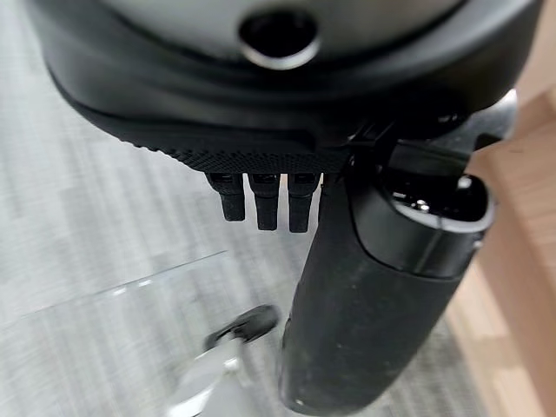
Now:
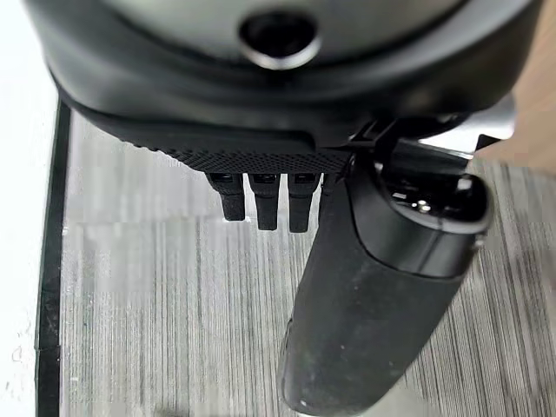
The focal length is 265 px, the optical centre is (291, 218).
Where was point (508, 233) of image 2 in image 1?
hidden
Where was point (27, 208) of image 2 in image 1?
out of view
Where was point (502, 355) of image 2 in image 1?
hidden
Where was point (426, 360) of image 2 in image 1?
hidden
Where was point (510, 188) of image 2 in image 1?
hidden
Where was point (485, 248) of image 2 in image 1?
hidden
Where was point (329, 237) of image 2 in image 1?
on the gripper
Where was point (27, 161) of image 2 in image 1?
out of view
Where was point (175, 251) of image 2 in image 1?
[68, 343]
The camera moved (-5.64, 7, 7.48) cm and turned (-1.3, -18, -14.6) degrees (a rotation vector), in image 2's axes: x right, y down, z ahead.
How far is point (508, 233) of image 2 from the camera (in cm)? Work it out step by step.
Same point in image 1: hidden, so can't triangulate
Estimated depth ≈ 58.5 cm
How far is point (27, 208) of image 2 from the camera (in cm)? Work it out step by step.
Same point in image 1: out of view, so can't triangulate
Estimated depth ≈ 56.4 cm
